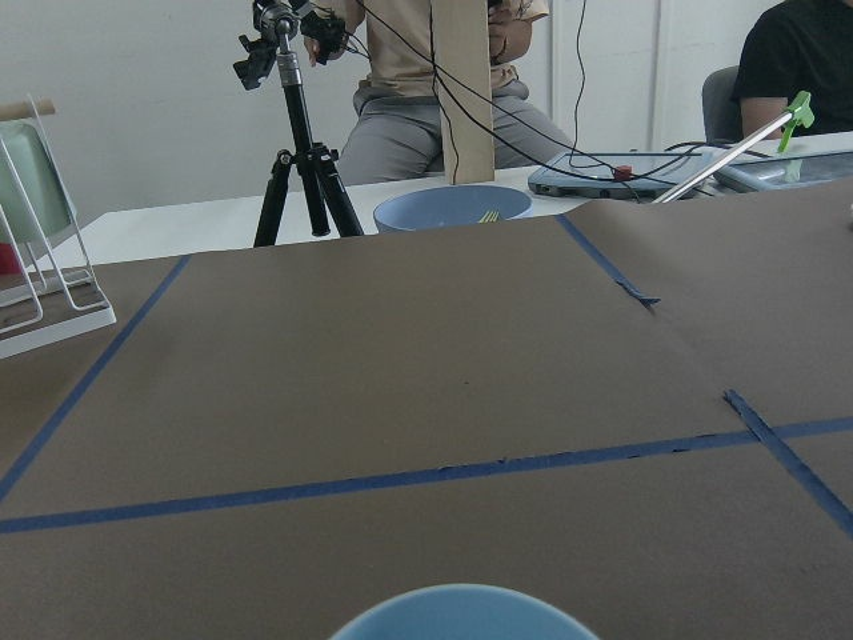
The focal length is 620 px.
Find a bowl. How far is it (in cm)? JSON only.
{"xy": [455, 206], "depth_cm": 83.6}
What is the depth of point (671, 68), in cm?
245.0
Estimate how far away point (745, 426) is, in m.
0.325
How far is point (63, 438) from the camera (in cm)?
37.1
